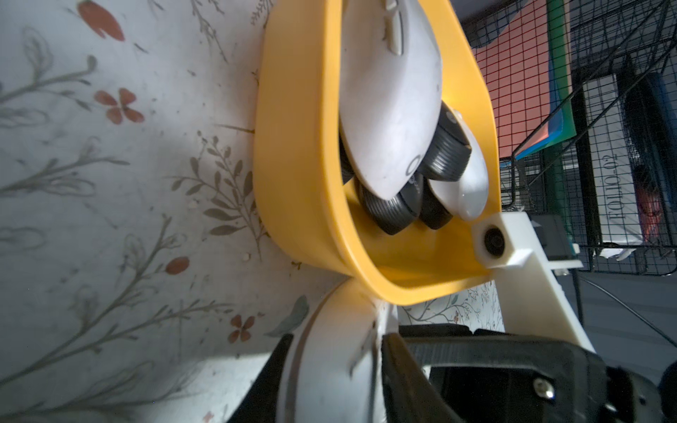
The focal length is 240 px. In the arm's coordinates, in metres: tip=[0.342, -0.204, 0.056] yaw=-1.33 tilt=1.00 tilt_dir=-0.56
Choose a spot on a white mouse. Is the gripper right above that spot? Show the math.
White mouse: at (391, 59)
Going straight down, the gripper lands at: (338, 345)
Gap right in the image ≈ -0.004 m
Gap up in the image ≈ 0.101 m
Image right, in the arm's axes = (cos(yaw), sin(yaw)) = (cos(-1.33), sin(-1.33)) = (0.238, -0.971)
Image up, in the arm's axes = (-sin(yaw), cos(yaw)) = (0.971, 0.238)
Move = gap right * image right + gap up * image up = -0.004 * (0.238, -0.971) + 0.101 * (0.971, 0.238) = (0.097, 0.028) m
New position = tip + move = (0.342, -0.204) + (0.097, 0.028) = (0.439, -0.176) m
Distance to move = sqrt(0.097^2 + 0.028^2) = 0.101 m
Lined up (within 0.02 m)? 0.101 >= 0.02, so no
